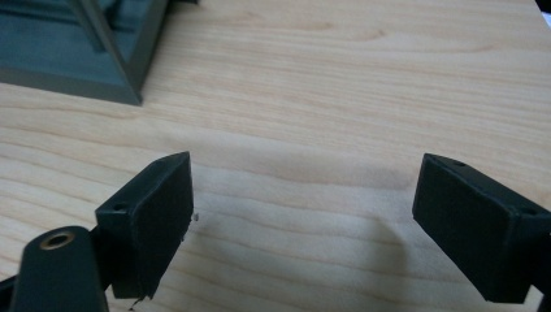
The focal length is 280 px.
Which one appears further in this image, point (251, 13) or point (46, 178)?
point (251, 13)

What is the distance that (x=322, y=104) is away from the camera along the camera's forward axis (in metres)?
0.142

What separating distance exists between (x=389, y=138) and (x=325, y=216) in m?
0.051

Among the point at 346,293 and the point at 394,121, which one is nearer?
the point at 346,293

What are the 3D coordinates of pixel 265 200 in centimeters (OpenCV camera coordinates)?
(-0.4, 1.8, 11.4)

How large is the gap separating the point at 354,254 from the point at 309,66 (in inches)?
3.96

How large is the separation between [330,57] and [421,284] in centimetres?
12.0

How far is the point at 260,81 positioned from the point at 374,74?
2.47 inches

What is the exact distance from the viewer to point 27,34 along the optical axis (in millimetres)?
137

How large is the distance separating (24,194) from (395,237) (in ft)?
0.482

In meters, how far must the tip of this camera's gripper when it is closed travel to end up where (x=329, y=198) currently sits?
0.017

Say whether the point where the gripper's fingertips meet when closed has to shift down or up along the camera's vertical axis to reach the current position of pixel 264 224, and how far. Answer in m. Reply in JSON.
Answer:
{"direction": "down", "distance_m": 0.020}

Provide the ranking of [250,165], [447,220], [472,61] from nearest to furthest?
1. [447,220]
2. [250,165]
3. [472,61]

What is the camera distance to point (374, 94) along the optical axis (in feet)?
0.481

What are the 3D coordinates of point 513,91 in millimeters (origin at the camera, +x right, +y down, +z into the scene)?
(128, -34, 150)

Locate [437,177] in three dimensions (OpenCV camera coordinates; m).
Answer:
(0.048, 0.006, 0.082)

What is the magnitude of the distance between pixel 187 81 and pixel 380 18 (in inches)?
5.09

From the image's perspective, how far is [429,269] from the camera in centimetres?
10.1

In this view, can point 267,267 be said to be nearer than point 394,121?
Yes

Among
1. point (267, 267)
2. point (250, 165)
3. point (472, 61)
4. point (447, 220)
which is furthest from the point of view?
point (472, 61)

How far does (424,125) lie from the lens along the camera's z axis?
0.447 feet

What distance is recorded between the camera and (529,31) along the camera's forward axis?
0.179 meters

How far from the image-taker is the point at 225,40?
16.6 cm

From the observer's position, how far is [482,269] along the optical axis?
0.068 metres

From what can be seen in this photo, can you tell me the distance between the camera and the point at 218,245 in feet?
0.341

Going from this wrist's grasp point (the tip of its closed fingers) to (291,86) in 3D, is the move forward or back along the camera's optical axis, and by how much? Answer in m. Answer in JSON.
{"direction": "forward", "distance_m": 0.035}

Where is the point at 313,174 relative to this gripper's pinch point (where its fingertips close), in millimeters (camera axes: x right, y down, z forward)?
(8, 2, 8)
